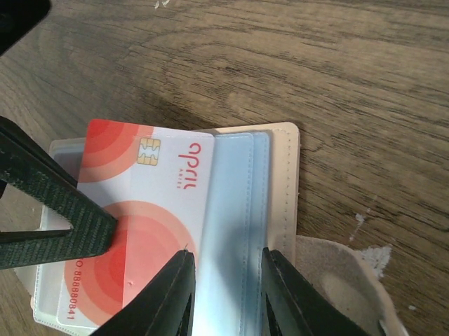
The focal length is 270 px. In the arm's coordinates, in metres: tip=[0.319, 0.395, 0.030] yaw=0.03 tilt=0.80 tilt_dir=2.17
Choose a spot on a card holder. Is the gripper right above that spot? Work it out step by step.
Card holder: pixel (287, 176)
Where the gripper would land: (237, 263)
Offset right in the image ~ 0.019 m
Offset up in the image ~ 0.032 m
Image right, in the arm's axes = (cos(yaw), sin(yaw)) = (cos(0.03), sin(0.03)) = (1.000, 0.030)
Image up, in the arm's axes = (-sin(yaw), cos(yaw)) = (-0.030, 1.000)
Move = offset right * image right + offset up * image up = 0.019 * (1.000, 0.030) + 0.032 * (-0.030, 1.000) = (0.018, 0.033) m
New position = tip + move = (0.319, 0.395) + (0.018, 0.033) = (0.337, 0.428) m
Length of the move = sqrt(0.018**2 + 0.033**2) = 0.038 m
Lined up (within 0.02 m)? 0.038 >= 0.02, so no
